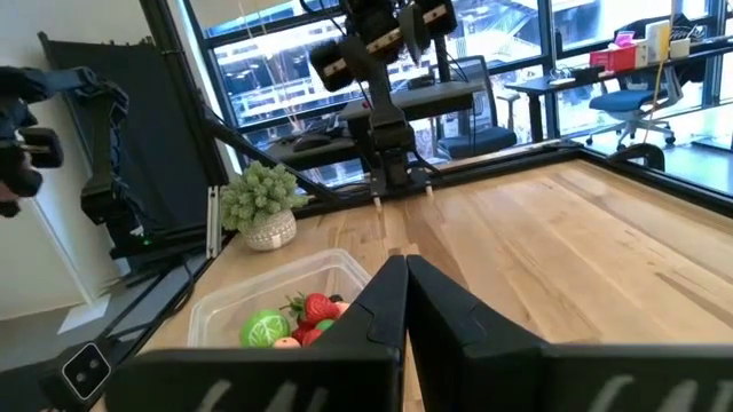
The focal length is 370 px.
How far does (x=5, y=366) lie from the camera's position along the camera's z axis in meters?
2.219

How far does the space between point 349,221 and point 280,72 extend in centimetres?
237.8

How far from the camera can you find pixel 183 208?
234.0 cm

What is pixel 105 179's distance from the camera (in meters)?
0.772

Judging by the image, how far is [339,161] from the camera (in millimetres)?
1279

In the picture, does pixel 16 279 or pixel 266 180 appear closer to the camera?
pixel 266 180

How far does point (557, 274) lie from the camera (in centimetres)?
40.4

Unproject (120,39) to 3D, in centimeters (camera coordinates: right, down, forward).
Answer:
(-159.4, -107.3, 234.0)

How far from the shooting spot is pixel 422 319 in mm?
82

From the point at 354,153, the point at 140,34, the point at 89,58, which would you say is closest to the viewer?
the point at 354,153

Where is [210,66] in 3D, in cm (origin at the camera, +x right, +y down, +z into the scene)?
(-118.4, -103.8, 271.8)

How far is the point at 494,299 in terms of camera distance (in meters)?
0.389

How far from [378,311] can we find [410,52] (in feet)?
1.482

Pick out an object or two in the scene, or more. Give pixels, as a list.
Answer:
- box (275, 309)

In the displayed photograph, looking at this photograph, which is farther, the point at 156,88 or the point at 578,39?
the point at 578,39

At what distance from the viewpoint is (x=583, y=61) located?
212.7 centimetres

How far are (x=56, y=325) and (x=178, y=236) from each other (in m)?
2.524

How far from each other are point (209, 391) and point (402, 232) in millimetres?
556
